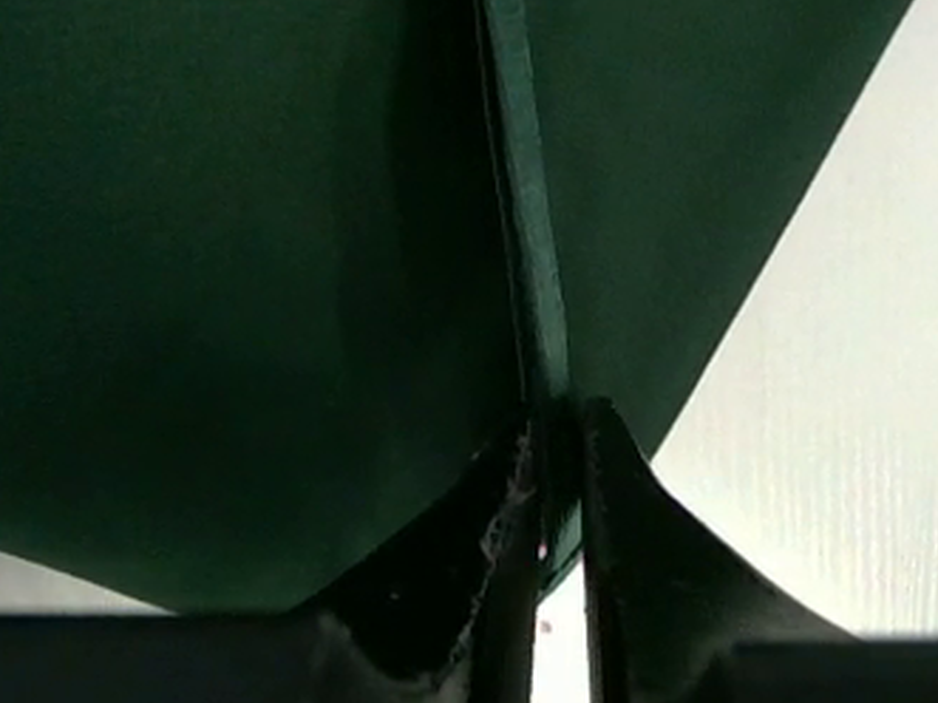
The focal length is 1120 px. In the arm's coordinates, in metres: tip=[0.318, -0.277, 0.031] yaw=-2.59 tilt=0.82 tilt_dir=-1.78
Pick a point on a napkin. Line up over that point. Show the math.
Napkin: pixel (69, 18)
Going straight down, the gripper lands at: (486, 377)
Offset right in the picture ≈ -0.050 m
Offset up in the picture ≈ 0.054 m
Picture right, in the arm's axes = (cos(yaw), sin(yaw)) = (cos(-2.59), sin(-2.59)) = (-0.852, -0.524)
Picture up, in the arm's axes = (-sin(yaw), cos(yaw)) = (0.524, -0.852)
Move = offset right × picture right + offset up × picture up = -0.050 × (-0.852, -0.524) + 0.054 × (0.524, -0.852) = (0.071, -0.020) m
Goal = tip + move = (0.318, -0.277) + (0.071, -0.020) = (0.389, -0.297) m
Length of the move = √(0.071² + (-0.020)²) = 0.074 m
Already lined up (within 0.02 m)? 0.074 ≥ 0.02, so no
